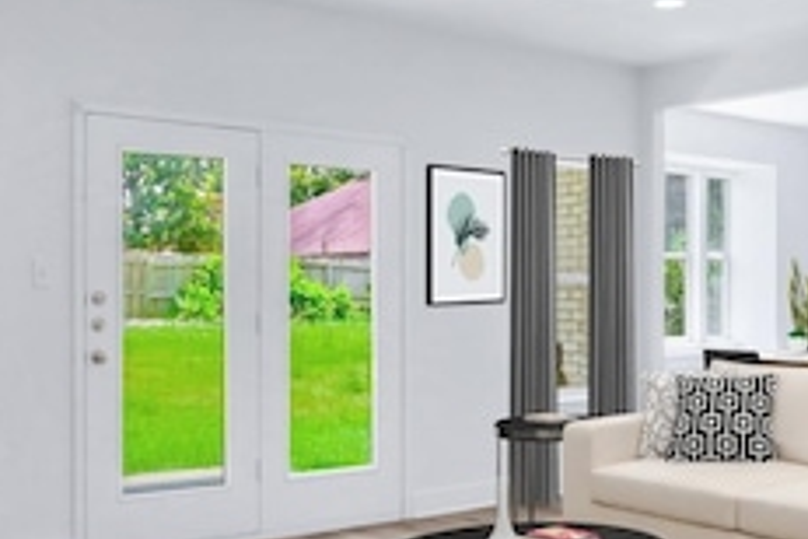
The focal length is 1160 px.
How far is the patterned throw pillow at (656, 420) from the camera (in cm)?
487.9
